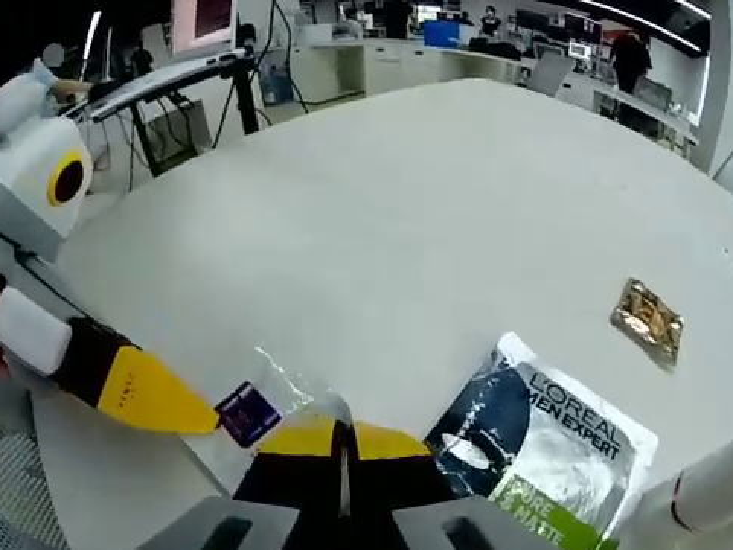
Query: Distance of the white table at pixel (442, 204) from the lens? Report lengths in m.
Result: 0.267 m
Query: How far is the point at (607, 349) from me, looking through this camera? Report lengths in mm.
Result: 154 mm
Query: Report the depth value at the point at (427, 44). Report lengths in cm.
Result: 210.8 cm
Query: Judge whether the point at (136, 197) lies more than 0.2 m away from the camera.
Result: yep
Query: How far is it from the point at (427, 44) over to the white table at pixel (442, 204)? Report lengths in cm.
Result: 262.2 cm
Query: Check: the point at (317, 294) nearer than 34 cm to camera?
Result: yep
